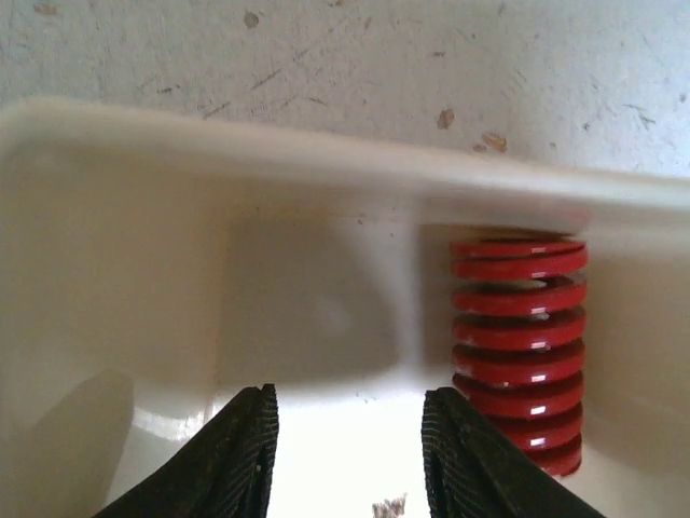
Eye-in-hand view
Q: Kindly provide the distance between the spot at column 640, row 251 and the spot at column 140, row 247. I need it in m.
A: The distance is about 0.136 meters.
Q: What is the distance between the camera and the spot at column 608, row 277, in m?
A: That's 0.118 meters.
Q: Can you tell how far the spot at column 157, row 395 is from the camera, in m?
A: Depth: 0.114 meters.
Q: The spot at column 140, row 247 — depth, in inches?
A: Roughly 4.2 inches.
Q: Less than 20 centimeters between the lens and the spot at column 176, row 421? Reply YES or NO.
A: YES
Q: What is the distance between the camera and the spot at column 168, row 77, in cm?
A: 10.1 centimeters from the camera.
